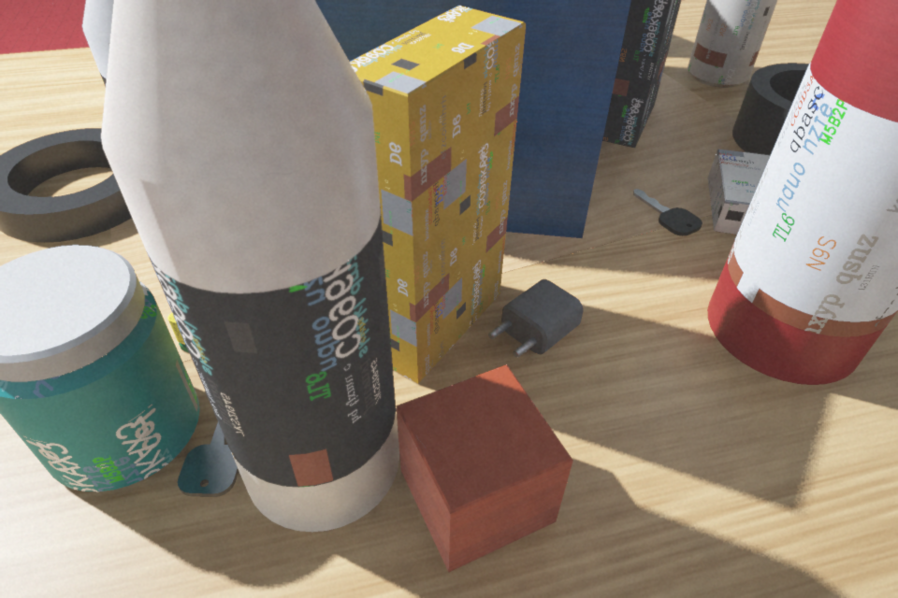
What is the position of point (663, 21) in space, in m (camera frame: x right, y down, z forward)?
(0.158, -0.204, 0.458)

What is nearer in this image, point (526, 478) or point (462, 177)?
point (526, 478)

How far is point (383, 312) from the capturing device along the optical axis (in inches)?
9.04

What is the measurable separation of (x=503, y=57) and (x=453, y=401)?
15.3 cm

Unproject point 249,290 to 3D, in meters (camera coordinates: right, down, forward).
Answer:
(-0.057, -0.003, 0.179)

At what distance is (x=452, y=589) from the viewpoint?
26.7 centimetres

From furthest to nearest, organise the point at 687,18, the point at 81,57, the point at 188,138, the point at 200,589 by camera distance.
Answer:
the point at 687,18, the point at 81,57, the point at 200,589, the point at 188,138

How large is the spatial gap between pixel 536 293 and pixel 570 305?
21 millimetres

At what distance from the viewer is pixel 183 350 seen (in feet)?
1.179

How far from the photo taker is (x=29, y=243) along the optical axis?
0.430 m

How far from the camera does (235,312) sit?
186 millimetres

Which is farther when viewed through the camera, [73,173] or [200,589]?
[73,173]

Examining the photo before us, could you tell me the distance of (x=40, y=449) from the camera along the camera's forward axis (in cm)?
26.9

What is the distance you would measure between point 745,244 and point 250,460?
0.893 feet

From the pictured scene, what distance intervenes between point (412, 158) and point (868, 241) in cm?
20.9

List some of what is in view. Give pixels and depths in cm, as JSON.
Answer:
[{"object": "key", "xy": [672, 217], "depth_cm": 45.5}]

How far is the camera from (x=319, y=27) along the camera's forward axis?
0.162 m

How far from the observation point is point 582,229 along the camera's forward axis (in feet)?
1.428
